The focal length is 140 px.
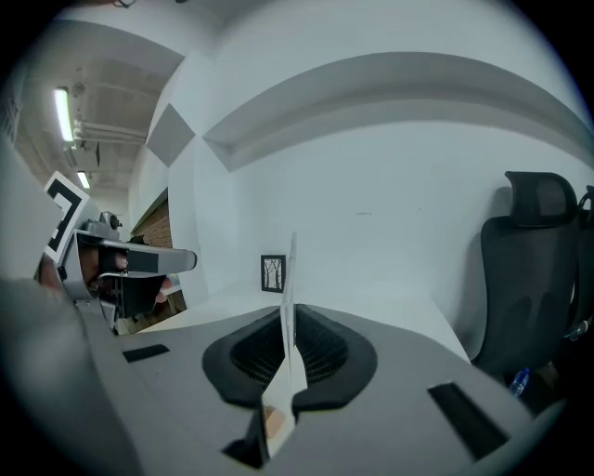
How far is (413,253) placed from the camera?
0.356m

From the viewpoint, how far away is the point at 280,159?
510 millimetres

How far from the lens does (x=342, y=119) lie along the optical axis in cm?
39.0

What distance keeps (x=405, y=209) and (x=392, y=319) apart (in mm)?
315

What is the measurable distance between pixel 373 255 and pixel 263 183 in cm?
49.7

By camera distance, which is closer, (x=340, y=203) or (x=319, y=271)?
(x=340, y=203)

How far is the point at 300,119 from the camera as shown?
451mm

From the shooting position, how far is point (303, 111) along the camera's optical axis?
0.438m

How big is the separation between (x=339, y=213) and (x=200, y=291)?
67.5cm

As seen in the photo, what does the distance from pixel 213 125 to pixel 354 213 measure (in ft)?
2.130

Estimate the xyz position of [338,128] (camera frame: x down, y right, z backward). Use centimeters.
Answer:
(-37.0, 14.6, -40.2)

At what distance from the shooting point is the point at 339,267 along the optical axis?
465 mm

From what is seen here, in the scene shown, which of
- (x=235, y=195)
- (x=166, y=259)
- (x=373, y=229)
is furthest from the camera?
(x=235, y=195)

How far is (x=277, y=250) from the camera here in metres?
0.565

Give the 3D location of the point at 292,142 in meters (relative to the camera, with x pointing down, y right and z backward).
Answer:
(-0.359, -0.010, -0.480)

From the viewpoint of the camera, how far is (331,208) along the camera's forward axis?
45.3 centimetres

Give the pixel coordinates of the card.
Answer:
(289, 278)

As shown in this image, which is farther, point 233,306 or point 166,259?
point 233,306
